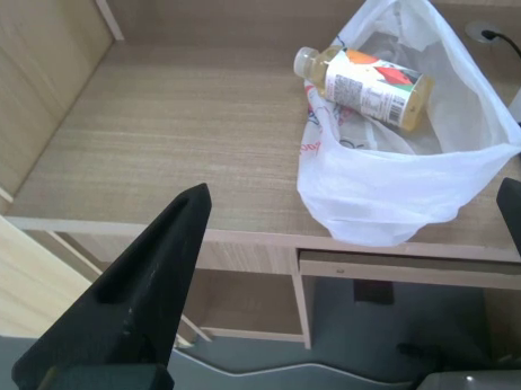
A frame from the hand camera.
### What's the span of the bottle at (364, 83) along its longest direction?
17.0cm

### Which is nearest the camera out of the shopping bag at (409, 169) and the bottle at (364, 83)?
the shopping bag

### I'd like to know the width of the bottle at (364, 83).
6.6cm

